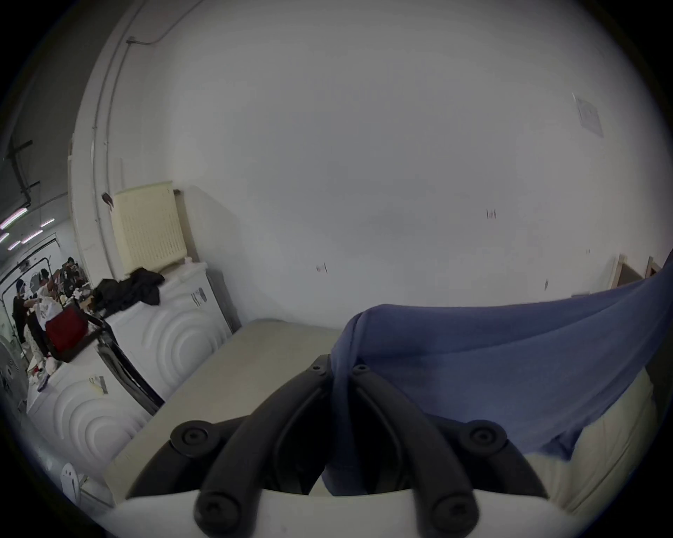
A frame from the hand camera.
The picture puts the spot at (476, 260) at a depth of 61.8 cm.
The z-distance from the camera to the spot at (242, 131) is 64.6 cm.
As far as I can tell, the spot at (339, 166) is 62.4 cm from the camera.
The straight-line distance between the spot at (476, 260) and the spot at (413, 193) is 34.4 cm.
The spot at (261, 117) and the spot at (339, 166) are 39.6 cm apart.
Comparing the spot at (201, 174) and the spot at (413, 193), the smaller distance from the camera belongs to the spot at (413, 193).
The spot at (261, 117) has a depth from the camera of 60.2 cm.
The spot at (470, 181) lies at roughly 51.5 cm from the camera.
